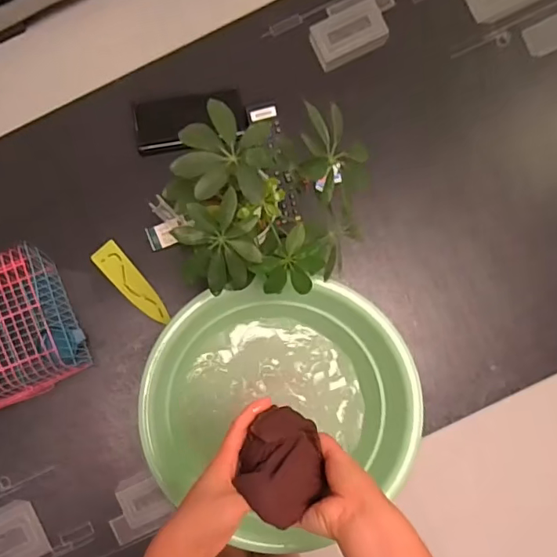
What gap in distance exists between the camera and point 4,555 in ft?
2.097

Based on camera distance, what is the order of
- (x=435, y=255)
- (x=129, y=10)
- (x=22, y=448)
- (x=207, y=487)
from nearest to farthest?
(x=207, y=487) < (x=22, y=448) < (x=435, y=255) < (x=129, y=10)

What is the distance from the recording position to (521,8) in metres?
0.912

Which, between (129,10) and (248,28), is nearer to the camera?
(248,28)

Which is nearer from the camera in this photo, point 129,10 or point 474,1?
point 474,1

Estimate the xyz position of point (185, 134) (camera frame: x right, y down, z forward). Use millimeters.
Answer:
(-106, -146, 566)

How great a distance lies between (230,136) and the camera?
56.5 cm

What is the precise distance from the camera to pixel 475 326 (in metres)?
0.818

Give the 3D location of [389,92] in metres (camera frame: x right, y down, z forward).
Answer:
(0.154, -0.265, 0.877)

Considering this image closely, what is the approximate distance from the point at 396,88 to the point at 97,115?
458 mm

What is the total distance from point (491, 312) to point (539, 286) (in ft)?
0.260

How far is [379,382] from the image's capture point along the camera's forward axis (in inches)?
27.55

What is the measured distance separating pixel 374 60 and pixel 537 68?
0.787ft

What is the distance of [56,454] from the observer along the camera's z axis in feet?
2.249

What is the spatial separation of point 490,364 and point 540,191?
10.56 inches

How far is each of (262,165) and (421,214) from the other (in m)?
0.351

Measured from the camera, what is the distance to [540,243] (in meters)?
0.854

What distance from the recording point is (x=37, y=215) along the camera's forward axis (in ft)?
2.691

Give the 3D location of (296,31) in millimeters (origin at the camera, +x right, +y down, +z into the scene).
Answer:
(12, -358, 868)

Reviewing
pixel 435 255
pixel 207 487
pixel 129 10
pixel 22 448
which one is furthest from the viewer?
pixel 129 10

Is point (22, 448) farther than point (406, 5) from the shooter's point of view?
No

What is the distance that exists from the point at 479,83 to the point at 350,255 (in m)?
0.323

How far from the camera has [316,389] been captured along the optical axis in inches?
28.71
